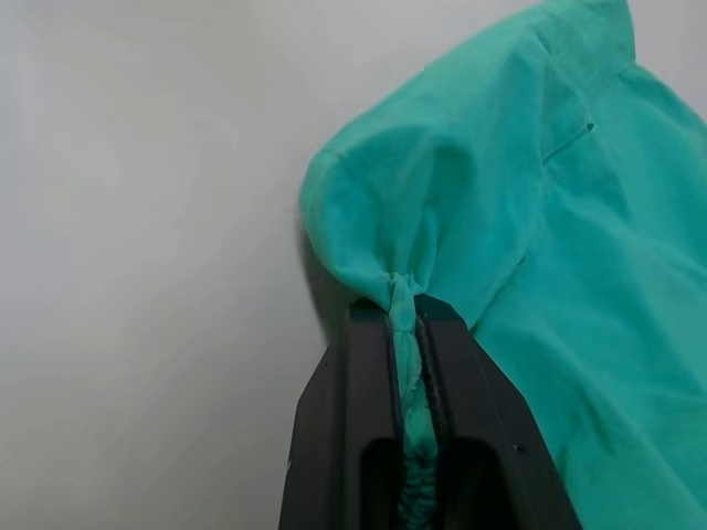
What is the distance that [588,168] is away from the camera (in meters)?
0.149

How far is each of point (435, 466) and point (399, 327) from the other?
0.024 m

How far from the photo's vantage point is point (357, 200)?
9.0 cm

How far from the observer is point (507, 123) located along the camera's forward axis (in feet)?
0.391

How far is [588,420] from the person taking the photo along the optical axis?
10.1 centimetres

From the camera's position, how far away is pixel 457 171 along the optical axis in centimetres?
10.0

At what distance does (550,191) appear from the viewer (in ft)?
0.465

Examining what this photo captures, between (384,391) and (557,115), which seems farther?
(557,115)

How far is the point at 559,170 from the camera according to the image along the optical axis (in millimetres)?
146

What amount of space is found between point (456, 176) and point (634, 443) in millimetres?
74

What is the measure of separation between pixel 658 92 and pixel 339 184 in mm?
179

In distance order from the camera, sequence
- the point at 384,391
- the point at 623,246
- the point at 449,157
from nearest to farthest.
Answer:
the point at 384,391, the point at 449,157, the point at 623,246

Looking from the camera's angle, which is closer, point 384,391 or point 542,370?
point 384,391

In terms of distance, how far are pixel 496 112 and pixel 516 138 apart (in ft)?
0.040

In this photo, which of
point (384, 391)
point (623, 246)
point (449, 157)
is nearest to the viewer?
point (384, 391)

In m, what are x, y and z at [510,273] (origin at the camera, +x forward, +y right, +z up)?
(0.117, 0.044, -0.002)

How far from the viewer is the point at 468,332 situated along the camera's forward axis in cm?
7.5

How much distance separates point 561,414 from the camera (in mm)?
103

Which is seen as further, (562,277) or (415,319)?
(562,277)

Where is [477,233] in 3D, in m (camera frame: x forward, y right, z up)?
(0.106, 0.031, 0.008)

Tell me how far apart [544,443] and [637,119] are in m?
0.171

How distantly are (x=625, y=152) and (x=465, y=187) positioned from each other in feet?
0.340

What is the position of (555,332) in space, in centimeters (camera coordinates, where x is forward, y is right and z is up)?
(11.5, 5.5, -1.8)
